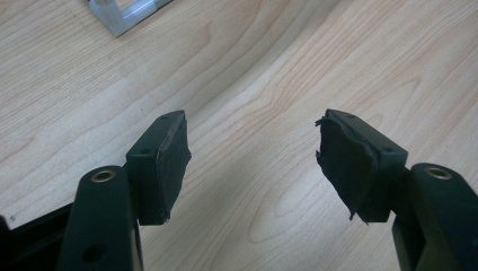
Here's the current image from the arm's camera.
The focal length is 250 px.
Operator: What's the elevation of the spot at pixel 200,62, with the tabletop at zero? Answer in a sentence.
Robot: Its height is 0.000 m.
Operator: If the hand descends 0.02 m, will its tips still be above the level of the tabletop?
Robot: yes
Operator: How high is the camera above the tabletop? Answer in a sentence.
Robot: The camera is at 0.151 m.
